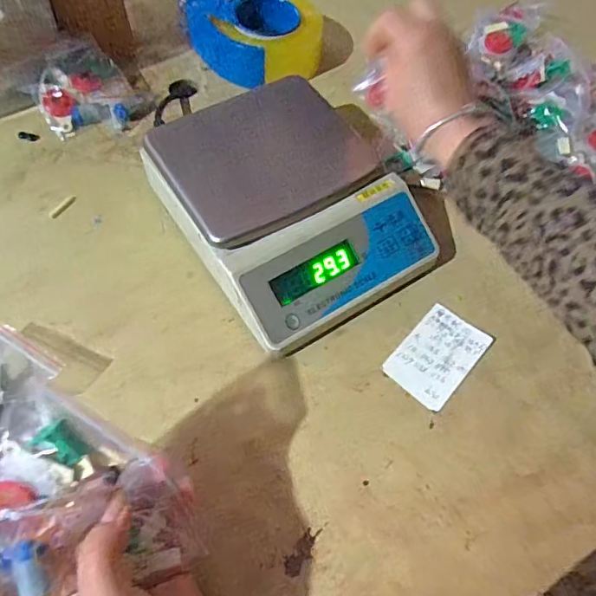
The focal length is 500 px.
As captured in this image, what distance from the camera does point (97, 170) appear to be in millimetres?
532

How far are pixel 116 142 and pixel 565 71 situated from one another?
1.721 ft

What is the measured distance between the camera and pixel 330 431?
399mm

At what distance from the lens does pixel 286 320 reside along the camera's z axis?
413 millimetres

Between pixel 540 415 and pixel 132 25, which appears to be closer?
pixel 540 415

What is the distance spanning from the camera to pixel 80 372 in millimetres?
410

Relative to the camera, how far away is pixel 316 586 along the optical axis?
1.133ft

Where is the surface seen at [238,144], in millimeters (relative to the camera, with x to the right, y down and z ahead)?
(-55, -142, 461)

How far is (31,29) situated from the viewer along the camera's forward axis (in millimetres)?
526

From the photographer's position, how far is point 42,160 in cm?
54.0

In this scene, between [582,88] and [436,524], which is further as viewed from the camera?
[582,88]

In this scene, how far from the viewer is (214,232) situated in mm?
414

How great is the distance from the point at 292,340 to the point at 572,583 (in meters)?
0.595

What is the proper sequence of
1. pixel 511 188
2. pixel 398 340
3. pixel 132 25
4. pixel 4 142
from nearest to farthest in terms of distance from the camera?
pixel 511 188 → pixel 398 340 → pixel 4 142 → pixel 132 25

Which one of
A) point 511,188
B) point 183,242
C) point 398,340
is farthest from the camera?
point 183,242

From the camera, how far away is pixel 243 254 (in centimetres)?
41.3

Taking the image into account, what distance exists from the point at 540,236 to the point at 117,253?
372 mm

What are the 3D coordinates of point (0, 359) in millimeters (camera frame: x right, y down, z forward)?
(-243, 50, 406)

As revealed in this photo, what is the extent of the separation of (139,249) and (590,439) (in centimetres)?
43.5

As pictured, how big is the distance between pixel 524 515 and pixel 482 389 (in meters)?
0.101

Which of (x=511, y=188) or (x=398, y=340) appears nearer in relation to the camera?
(x=511, y=188)

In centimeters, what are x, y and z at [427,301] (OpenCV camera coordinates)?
(12.1, 0.4, 46.7)

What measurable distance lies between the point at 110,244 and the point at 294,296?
0.202 metres
